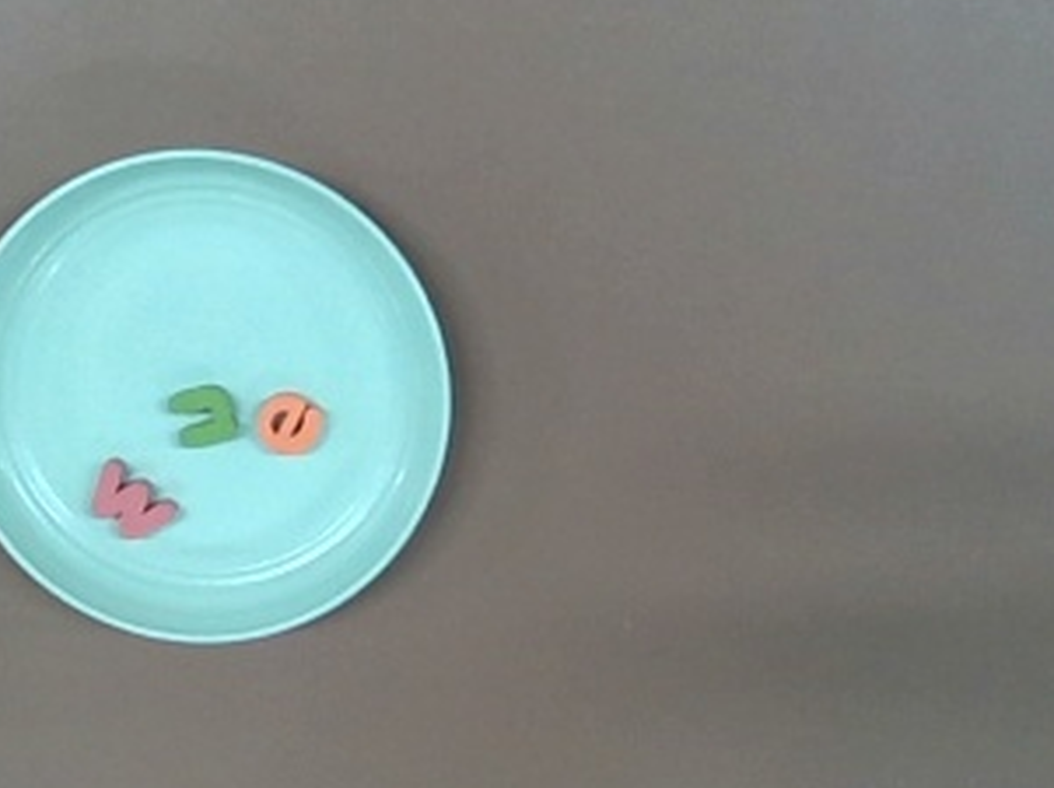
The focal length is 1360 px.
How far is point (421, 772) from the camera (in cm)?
59.2
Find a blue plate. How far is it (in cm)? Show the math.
Position in the image: (173, 271)
Edges: (199, 152), (199, 639)
Apparent size = 639 - 152 = 487 px
Real size: about 19.7 cm
Depth = focal length * real size / apparent size = 1360 * 19.7 / 487 = 55.0 cm
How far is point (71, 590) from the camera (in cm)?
55.6
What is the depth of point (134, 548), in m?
0.565
